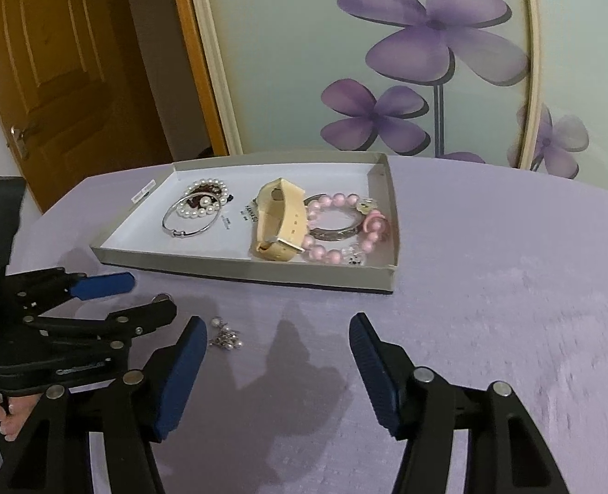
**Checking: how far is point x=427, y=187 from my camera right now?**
About 30.0 centimeters

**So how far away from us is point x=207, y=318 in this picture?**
About 19.5 centimeters

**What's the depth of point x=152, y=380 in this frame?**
About 6.8 centimeters

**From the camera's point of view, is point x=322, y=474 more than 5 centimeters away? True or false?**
True

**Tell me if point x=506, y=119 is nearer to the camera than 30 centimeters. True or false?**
False

